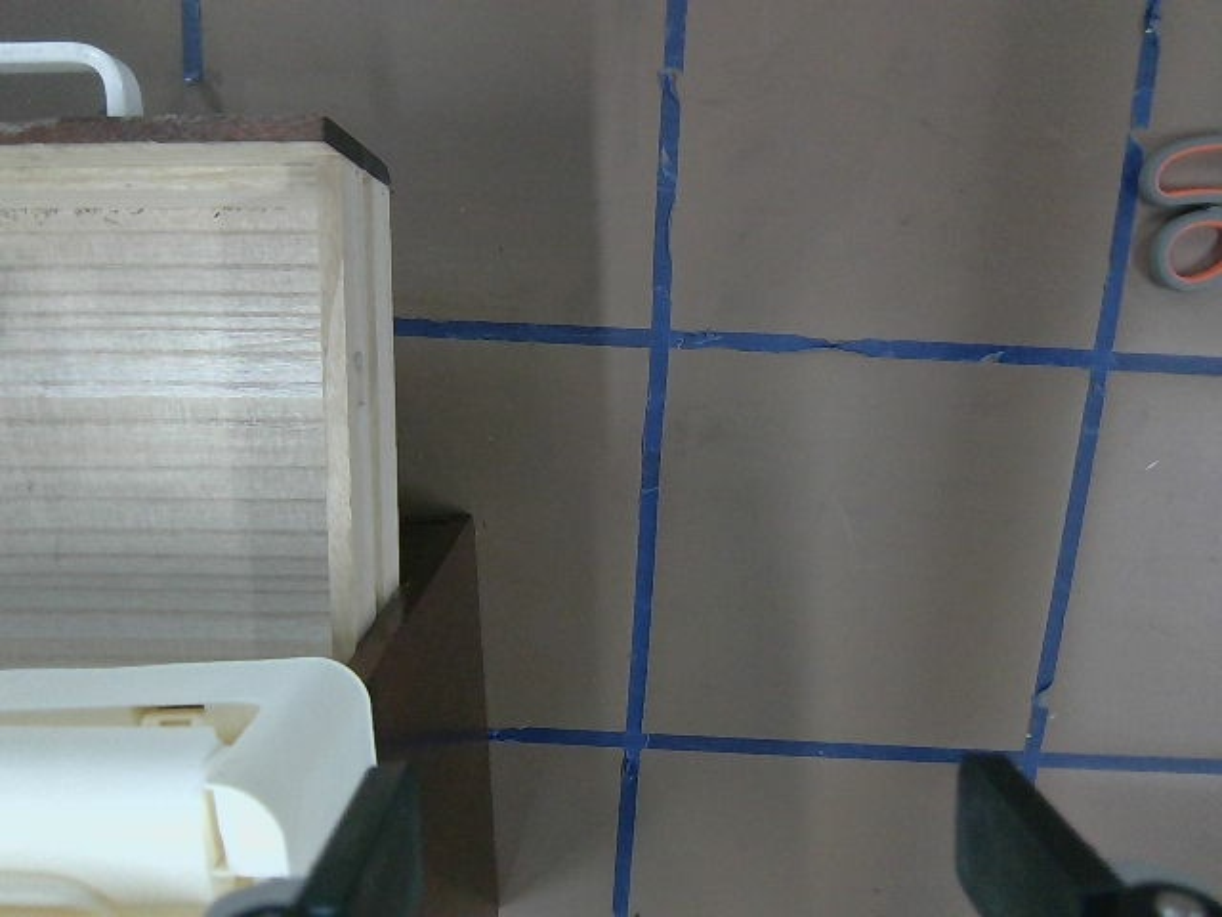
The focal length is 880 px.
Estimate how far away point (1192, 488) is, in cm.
49.0
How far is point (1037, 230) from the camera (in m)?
0.461
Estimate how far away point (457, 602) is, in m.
0.449
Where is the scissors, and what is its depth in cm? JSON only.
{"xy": [1165, 191], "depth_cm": 45.6}
